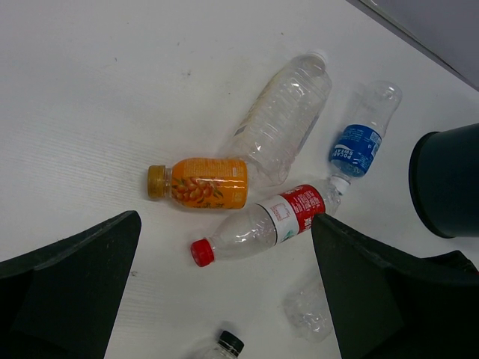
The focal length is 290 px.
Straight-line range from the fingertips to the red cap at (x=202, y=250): 20.9 centimeters.
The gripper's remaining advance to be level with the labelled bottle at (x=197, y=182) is 13.0 centimeters.
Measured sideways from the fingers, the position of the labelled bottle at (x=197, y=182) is 4.0 centimeters left.
